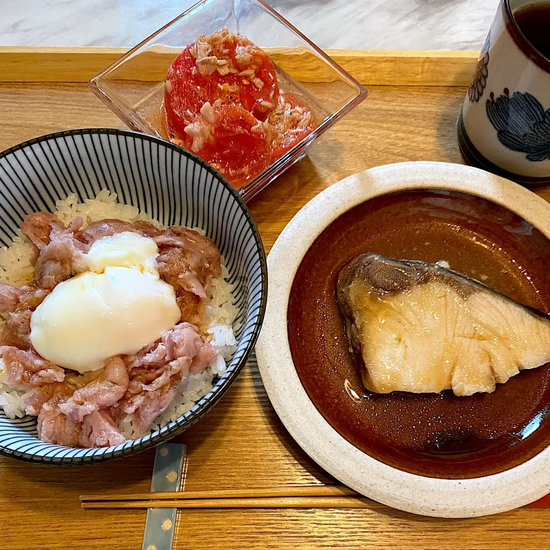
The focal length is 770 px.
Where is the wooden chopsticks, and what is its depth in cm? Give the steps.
Location: (236, 499)
Opposite edges: (80, 499), (366, 499)
Size in the image = 366 - 80 = 286 px
Physical size ≈ 14.6 cm
Depth = focal length × physical size / size in the image = 770 × 14.6 / 286 = 39.3 cm
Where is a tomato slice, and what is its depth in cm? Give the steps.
Location: (219, 79)
Opposite edges: (164, 93), (272, 65)
Size in the image = √((272 - 164)² + (93 - 65)²) = 112 px
Physical size ≈ 6.5 cm
Depth = focal length × physical size / size in the image = 770 × 6.5 / 112 = 44.7 cm
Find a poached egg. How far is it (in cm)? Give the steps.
Location: (106, 306)
Opposite edges: (43, 356), (157, 254)
Size in the image = √((157 - 43)² + (356 - 254)²) = 153 px
Physical size ≈ 7.5 cm
Depth = focal length × physical size / size in the image = 770 × 7.5 / 153 = 37.7 cm
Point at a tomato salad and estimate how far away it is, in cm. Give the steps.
Location: (231, 106)
Opposite edges: (182, 51), (277, 157)
Size in the image = √((277 - 182)² + (157 - 51)²) = 142 px
Physical size ≈ 8.3 cm
Depth = focal length × physical size / size in the image = 770 × 8.3 / 142 = 45.0 cm
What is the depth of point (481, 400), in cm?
41.1
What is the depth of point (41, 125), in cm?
49.2
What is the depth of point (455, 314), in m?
0.42
